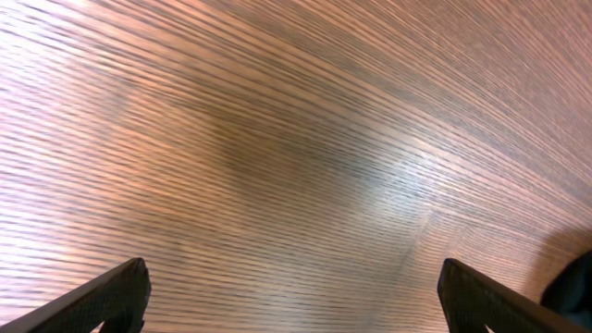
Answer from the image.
How far ahead of the fingertips is the dark cloth at (566,299), measured along the gripper's pointing direction? -> approx. 12 centimeters
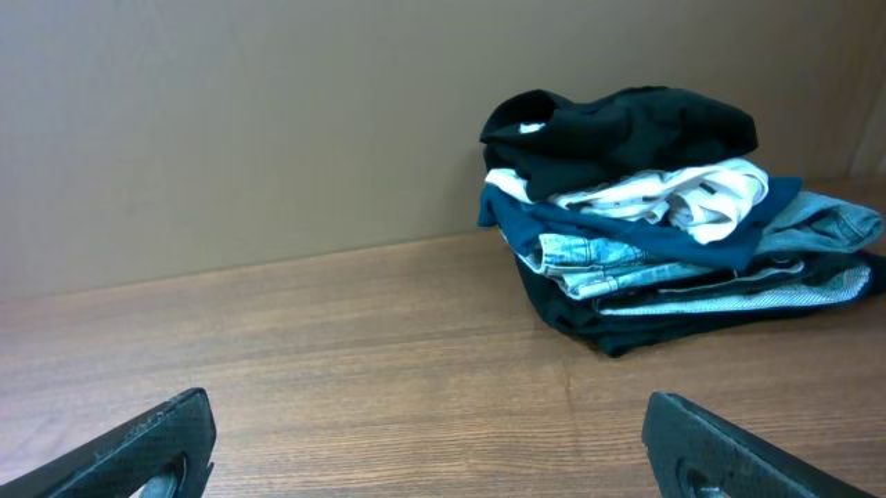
How far ahead of the fingertips is the garment at (709,194), measured along the gripper's pointing direction? -> approx. 28 centimeters
